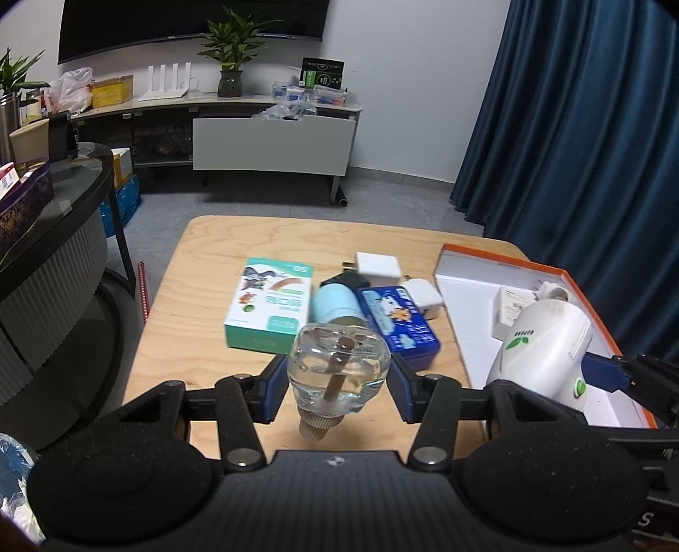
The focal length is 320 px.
Prompt: What is the direct line distance between the blue tin at pixel (390, 311) and the green-and-white carton at pixel (267, 313), in mm?
Response: Roughly 110 mm in a straight line.

Prompt: The green-and-white carton — how wide is it in reality, in mm?
Response: Just about 67 mm.

Prompt: Give the depth of the green-and-white carton relative to the camera. (Unit: mm)
Response: Somewhere near 262 mm.

Prompt: How far away does the blue tin at pixel (390, 311) sit from the point where this was shot, in mm?
Response: That's 289 mm.

